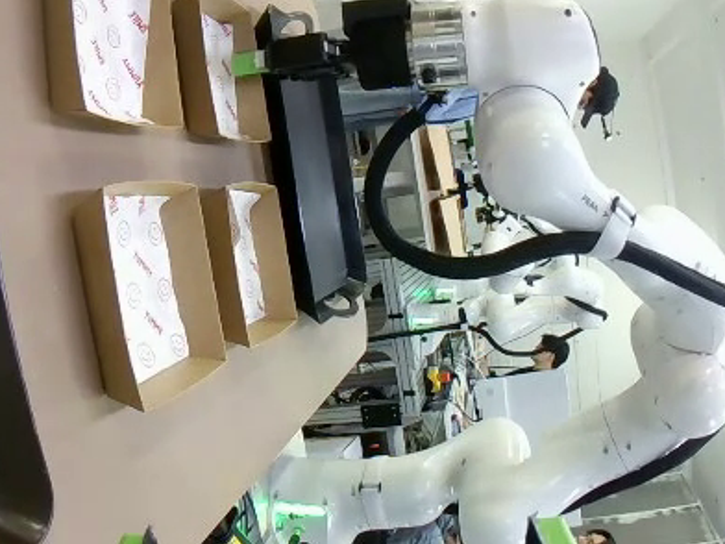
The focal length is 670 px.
(1) Say whether point 653,271 sits closer to the lens than point 529,304 does. Return JSON.
Solution: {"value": true}
(2) From where the camera stands, is point 326,221 or point 26,339 closer? Return JSON.
Solution: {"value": "point 26,339"}
(3) Estimate the real-world distance between point 529,304 and point 250,256. (in millimeters) Return JSON.
Solution: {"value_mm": 1983}
(4) Based on this photo, what's the distance between point 653,271 and point 531,156? (in millimeters) Return JSON.
Solution: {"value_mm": 160}
(5) What's the depth to point 531,156? (in millimeters) Return JSON.
Solution: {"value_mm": 577}
(6) Does the gap between the lens and point 250,256 exceed 280 millimeters? Return JSON.
Solution: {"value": true}
(7) How far is point 502,302 from me, looking through this camera? (in millimeters) Return JSON.
Solution: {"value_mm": 2549}
